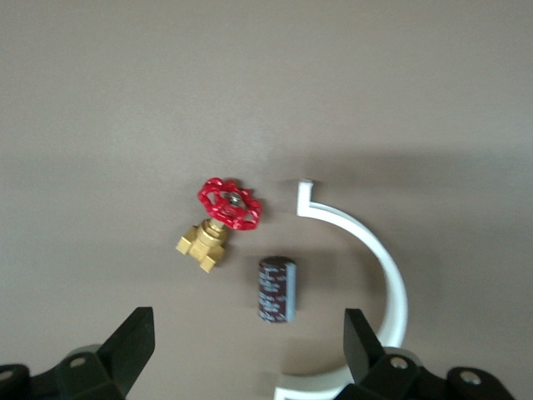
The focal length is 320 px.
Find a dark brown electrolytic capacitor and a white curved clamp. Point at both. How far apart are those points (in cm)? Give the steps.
Dark brown electrolytic capacitor: at (276, 288), depth ~ 24.8 cm
White curved clamp: at (392, 276), depth ~ 24.2 cm
Difference in the image plane ~ 8.7 cm
Depth difference = 24.8 - 24.2 = 0.6 cm
Straight-line distance = sqrt(difference in the image plane**2 + depth difference**2) = sqrt(8.7**2 + 0.6**2) = 8.7 cm
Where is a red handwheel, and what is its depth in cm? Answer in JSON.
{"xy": [221, 217], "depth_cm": 22.5}
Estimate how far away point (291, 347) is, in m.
0.285
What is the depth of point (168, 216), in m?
0.284
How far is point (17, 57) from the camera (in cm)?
28.3
